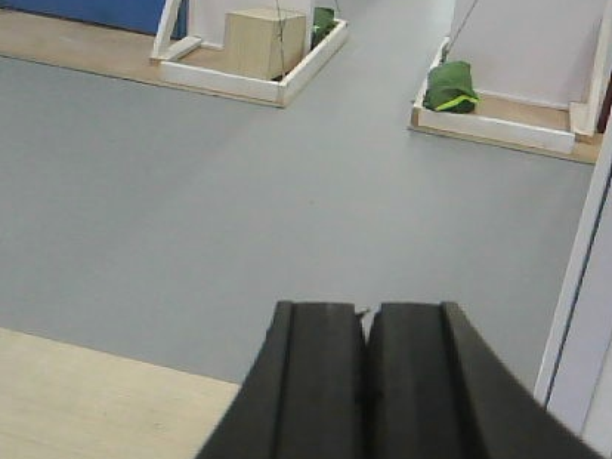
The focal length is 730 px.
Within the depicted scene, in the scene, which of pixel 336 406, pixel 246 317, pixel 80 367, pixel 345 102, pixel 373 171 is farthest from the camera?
pixel 345 102

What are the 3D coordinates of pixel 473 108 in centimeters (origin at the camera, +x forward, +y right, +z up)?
(270.9, 63.6, 45.7)

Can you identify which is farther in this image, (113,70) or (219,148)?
(113,70)

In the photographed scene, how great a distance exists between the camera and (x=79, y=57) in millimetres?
3090

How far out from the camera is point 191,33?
11.052ft

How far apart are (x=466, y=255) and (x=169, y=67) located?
1.520 meters

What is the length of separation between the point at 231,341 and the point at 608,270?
119.4cm

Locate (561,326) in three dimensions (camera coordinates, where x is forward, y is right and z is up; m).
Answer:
(0.592, 0.207, -0.079)

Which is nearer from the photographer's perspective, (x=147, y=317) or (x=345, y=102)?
(x=147, y=317)

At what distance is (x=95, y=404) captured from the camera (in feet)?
4.689

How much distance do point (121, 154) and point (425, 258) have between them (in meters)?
1.037

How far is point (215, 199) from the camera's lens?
2.166 metres

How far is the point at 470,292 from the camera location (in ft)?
6.140

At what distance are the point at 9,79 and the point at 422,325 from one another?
3034 mm

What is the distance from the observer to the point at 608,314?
1.783ft

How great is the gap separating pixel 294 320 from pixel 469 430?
3.1 centimetres

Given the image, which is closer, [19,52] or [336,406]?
[336,406]

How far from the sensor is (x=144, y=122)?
260.0cm

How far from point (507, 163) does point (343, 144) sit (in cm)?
59.2

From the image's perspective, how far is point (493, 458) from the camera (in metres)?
0.074

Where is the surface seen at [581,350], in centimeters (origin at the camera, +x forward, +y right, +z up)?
(56.3, 21.3, -9.3)

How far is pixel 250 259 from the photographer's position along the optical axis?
191.1 centimetres

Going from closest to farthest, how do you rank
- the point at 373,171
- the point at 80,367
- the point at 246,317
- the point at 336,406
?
the point at 336,406 → the point at 80,367 → the point at 246,317 → the point at 373,171
